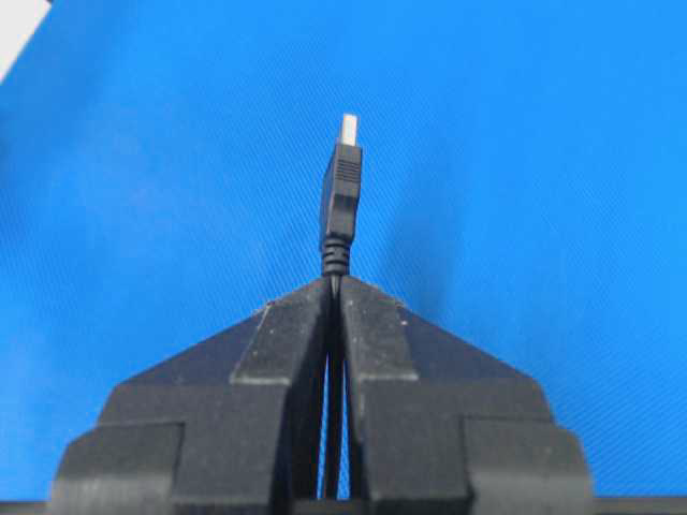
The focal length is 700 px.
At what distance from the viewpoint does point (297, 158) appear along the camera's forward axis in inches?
8.96

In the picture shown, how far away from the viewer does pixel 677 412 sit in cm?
18.8

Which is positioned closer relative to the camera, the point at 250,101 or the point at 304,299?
the point at 304,299

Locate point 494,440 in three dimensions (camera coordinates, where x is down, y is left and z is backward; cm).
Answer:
(1.7, -1.6, -7.0)

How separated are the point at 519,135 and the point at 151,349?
5.32 inches

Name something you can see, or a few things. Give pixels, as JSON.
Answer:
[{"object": "wire", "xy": [341, 205]}]

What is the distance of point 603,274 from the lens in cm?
20.7

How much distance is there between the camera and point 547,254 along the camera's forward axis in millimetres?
211

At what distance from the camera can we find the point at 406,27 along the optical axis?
9.97 inches

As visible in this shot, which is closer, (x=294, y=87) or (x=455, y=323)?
(x=455, y=323)

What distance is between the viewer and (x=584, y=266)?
209mm

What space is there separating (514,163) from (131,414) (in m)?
0.178

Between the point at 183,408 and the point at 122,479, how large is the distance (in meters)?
0.011

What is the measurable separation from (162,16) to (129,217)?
0.282 feet

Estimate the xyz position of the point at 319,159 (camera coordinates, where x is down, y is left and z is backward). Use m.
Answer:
(-0.035, 0.006, -0.228)

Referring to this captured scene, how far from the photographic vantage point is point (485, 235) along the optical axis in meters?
0.214

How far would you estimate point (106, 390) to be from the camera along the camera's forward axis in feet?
0.633

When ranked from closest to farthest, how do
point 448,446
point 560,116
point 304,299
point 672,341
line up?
point 448,446 < point 304,299 < point 672,341 < point 560,116
